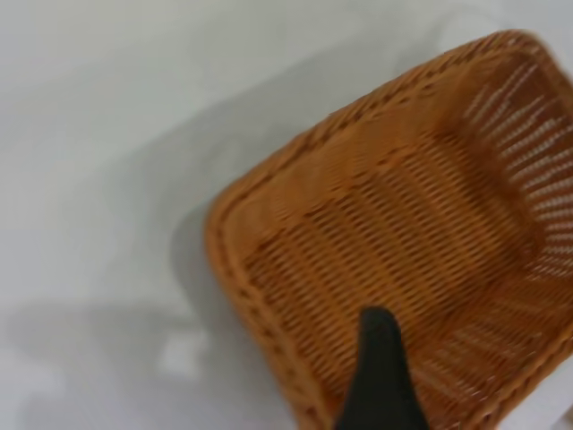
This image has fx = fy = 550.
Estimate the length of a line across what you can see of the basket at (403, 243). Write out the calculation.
Actual size ≈ 21.0 cm
Opposite edges: (351, 104), (518, 403)
Size in the image = √((518 − 351)² + (403 − 104)²) = 342 px
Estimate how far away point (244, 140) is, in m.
0.41
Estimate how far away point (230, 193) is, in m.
0.30
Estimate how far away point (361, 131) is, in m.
0.36
